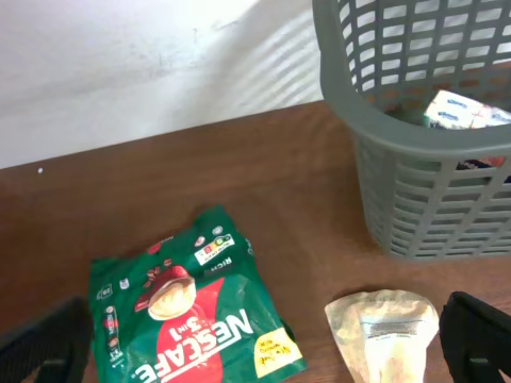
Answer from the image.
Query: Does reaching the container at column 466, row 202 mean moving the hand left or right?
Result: Right, judging by the image.
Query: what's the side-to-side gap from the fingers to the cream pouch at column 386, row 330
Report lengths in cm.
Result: Roughly 11.2 centimetres to the right.
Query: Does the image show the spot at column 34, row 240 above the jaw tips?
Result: Yes.
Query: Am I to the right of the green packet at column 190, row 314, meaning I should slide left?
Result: yes
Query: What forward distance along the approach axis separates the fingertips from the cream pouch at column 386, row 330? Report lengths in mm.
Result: That'd be 178 millimetres.
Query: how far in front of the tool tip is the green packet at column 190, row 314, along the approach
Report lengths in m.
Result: Close to 0.199 metres.
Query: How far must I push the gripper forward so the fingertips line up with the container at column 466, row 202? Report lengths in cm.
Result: 16.1 centimetres or so.
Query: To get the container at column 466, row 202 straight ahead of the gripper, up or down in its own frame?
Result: Go down.
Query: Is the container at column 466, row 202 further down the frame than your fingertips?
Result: No.
